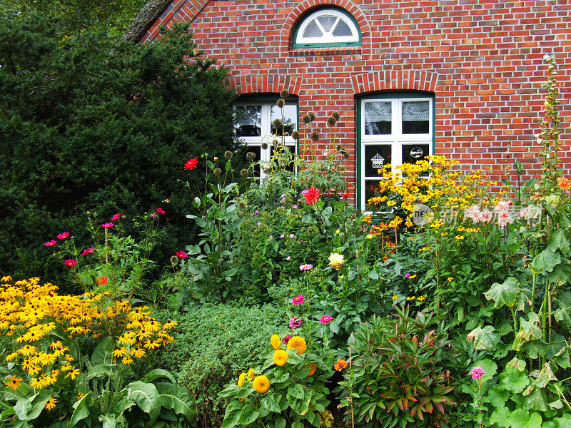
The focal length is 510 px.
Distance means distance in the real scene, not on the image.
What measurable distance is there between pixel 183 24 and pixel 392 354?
5628 millimetres

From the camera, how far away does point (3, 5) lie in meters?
6.44

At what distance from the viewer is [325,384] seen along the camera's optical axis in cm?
347

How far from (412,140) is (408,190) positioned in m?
3.12

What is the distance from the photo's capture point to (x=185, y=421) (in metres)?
3.27

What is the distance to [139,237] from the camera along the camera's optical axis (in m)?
5.50

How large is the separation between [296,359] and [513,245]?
157 cm

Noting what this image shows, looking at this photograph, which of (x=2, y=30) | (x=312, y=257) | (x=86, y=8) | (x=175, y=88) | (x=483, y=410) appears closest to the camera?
(x=483, y=410)

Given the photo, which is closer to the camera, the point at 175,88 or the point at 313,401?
the point at 313,401

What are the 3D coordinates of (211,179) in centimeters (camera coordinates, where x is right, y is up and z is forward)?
(-90, 42, 621)

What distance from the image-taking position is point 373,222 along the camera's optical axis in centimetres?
478

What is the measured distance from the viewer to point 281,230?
4.54 metres

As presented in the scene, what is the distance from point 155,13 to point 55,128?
3092 mm

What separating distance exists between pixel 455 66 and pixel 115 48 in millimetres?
4471

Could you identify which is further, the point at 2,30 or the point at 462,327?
the point at 2,30

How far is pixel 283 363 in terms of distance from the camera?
2.89 meters

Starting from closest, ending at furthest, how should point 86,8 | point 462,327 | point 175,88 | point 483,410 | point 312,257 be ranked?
point 483,410 → point 462,327 → point 312,257 → point 175,88 → point 86,8

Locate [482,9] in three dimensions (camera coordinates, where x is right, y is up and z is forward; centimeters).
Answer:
(267, 276, 686)

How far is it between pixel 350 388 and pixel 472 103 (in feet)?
16.9

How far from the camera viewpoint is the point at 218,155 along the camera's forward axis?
265 inches

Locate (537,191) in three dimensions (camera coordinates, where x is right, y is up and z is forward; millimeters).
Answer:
(1535, 137, 3100)

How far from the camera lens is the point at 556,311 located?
2887 millimetres

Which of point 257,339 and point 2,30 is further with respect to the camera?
point 2,30
